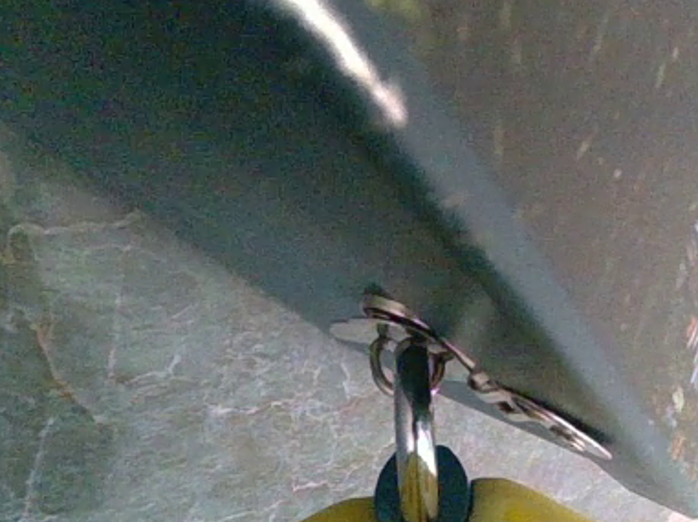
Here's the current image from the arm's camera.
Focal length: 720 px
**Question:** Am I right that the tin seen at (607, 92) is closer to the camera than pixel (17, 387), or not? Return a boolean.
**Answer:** True

